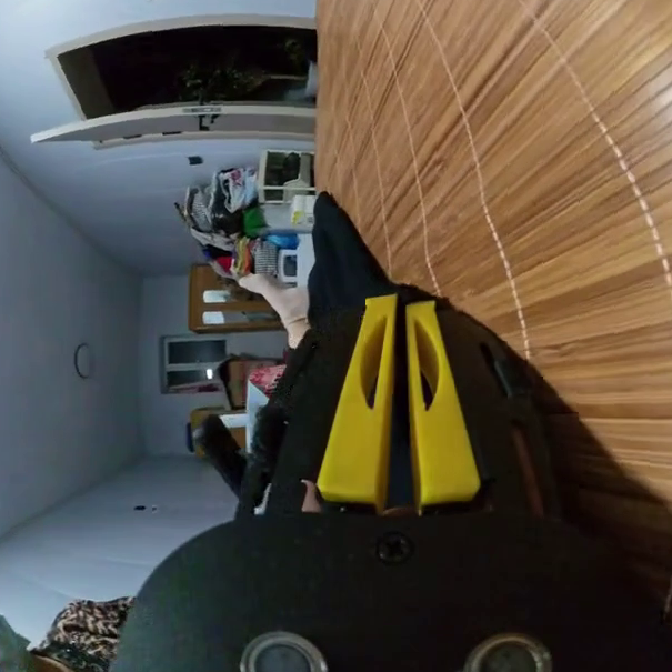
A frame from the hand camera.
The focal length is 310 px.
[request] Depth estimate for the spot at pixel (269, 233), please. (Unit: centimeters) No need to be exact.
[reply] About 418 cm.
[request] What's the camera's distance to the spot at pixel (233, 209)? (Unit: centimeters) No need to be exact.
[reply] About 393 cm.
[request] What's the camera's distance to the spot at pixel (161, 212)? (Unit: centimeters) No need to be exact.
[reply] About 475 cm.
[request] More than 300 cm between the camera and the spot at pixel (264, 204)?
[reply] Yes.
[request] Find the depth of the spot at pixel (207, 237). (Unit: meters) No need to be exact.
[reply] About 4.36 m.
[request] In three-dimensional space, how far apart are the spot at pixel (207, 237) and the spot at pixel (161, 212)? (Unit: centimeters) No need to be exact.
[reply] About 131 cm.
